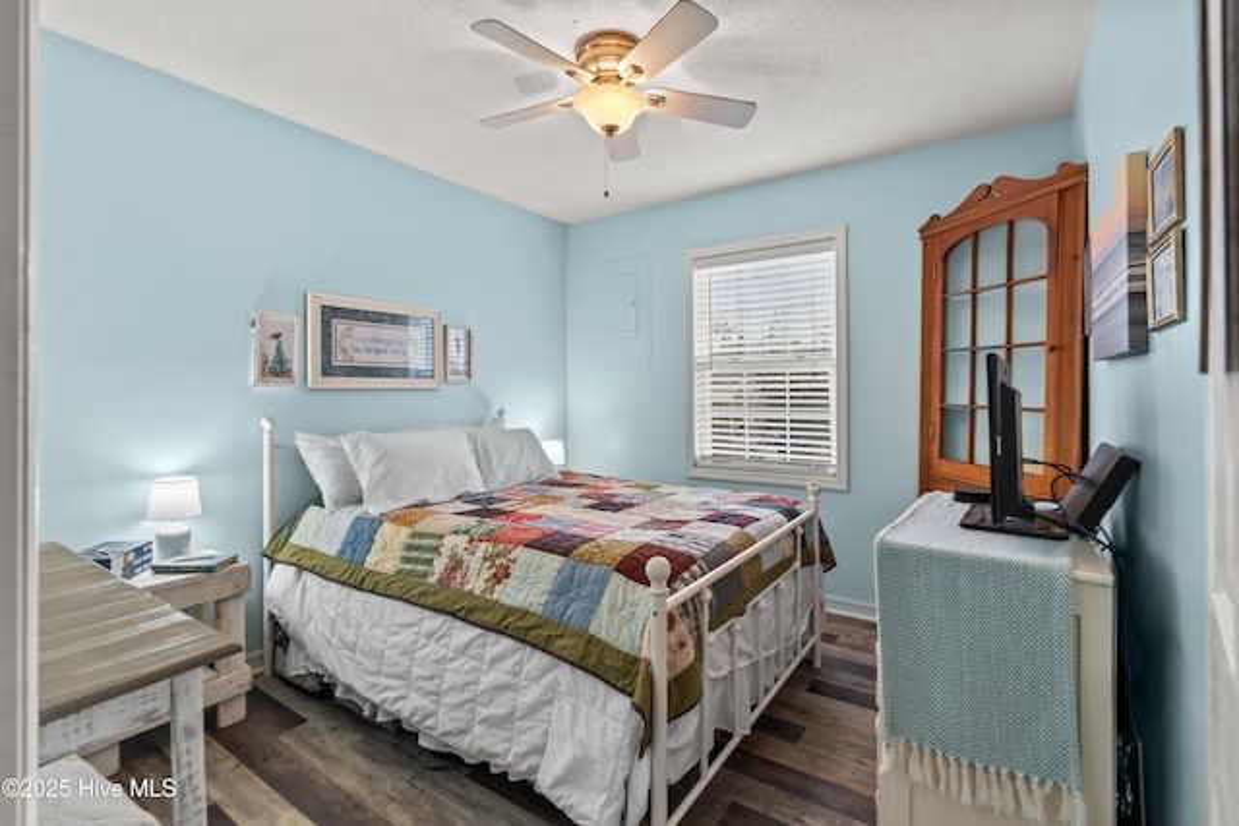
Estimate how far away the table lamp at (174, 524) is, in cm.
230.9
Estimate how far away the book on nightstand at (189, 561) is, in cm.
226.6
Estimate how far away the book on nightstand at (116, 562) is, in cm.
215.4
